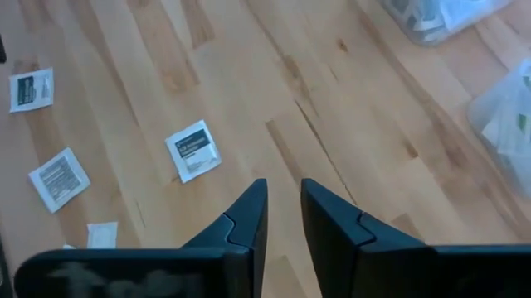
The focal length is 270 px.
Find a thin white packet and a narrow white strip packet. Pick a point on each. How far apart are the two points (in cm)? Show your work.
Thin white packet: at (31, 84), depth ≈ 33.6 cm
Narrow white strip packet: at (192, 148), depth ≈ 30.3 cm
Difference in the image plane ≈ 22.7 cm
Depth difference = 33.6 - 30.3 = 3.3 cm
Distance = sqrt(difference in the image plane^2 + depth difference^2) = sqrt(22.7^2 + 3.3^2) = 22.9 cm
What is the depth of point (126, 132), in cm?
31.4
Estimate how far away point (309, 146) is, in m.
0.297
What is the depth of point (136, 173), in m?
0.302
